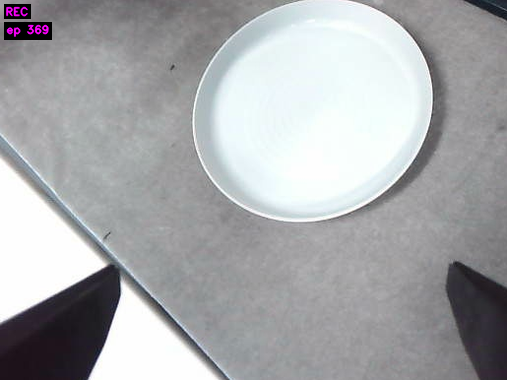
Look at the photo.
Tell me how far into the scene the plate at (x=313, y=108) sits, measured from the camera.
About 34.8 cm.
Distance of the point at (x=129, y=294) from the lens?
About 36.1 cm.
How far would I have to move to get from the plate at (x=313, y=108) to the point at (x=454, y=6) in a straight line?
About 13.7 cm.
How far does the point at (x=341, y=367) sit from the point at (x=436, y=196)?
About 13.2 cm.
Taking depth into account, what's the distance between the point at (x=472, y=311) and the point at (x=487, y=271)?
About 20.4 cm.
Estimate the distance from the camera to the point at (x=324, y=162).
About 33.3 cm.
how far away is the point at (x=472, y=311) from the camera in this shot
About 10.5 cm.
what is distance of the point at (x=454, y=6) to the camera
About 33.6 cm.
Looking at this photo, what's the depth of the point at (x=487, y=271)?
About 28.2 cm.
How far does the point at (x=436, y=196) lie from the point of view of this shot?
About 30.3 cm.
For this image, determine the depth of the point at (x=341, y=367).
About 29.5 cm.
